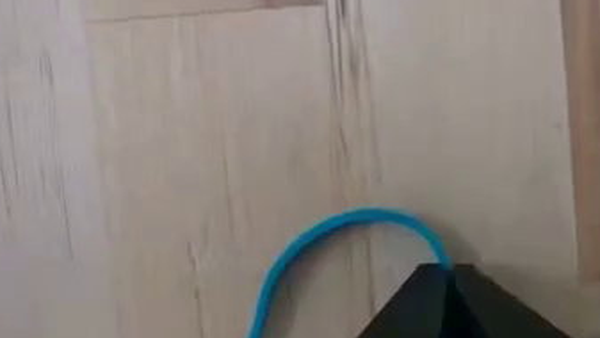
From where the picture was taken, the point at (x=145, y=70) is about 0.090 metres away.
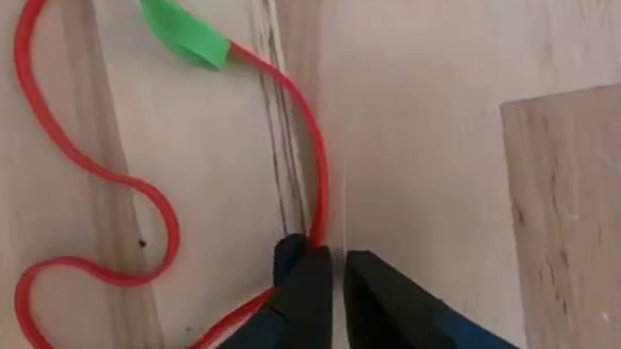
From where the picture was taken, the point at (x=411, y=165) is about 0.086 metres away.
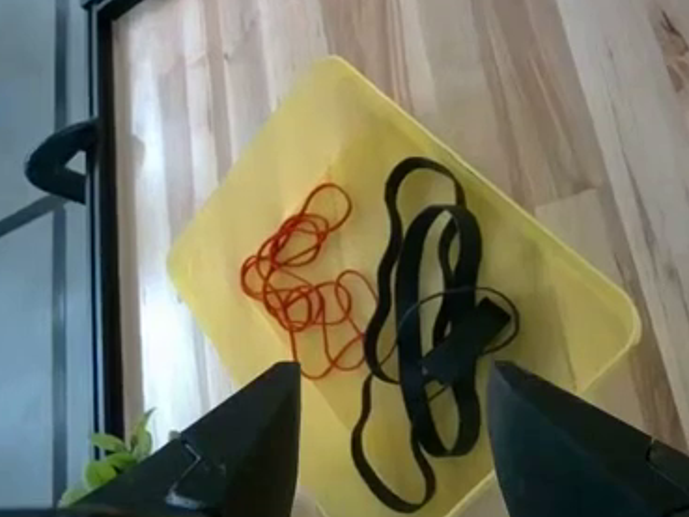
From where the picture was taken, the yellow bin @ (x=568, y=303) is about 0.335 metres away.
